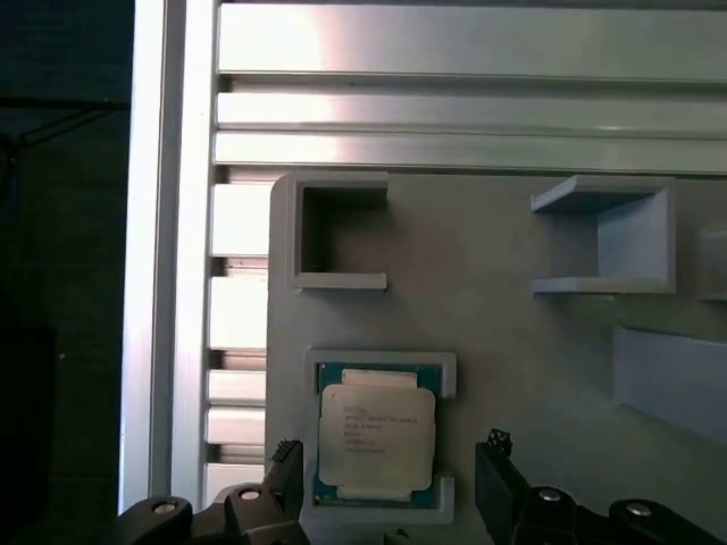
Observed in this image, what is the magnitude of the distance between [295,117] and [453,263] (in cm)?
9.2

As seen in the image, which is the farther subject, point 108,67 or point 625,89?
point 108,67

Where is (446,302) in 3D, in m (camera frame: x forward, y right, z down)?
(0.184, 0.035, 0.010)

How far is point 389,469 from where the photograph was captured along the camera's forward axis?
0.168 meters

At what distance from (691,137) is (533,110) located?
2.67 inches

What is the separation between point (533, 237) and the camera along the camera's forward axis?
0.603 ft

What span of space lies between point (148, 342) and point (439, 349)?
0.405 feet

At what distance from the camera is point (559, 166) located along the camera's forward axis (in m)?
0.190

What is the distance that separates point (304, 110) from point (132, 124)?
0.248 ft

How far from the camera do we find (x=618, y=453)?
0.183 meters

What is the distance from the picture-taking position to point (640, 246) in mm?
156

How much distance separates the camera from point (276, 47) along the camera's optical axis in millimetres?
195

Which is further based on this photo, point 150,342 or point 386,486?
point 150,342

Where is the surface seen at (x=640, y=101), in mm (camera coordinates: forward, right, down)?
(190, 119, -76)

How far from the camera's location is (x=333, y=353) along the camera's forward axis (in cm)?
17.3

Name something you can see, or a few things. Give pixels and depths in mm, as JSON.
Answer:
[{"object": "cpu", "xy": [375, 429], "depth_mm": 168}]

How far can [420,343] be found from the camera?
18.4 centimetres

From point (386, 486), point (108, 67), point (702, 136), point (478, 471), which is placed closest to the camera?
point (478, 471)
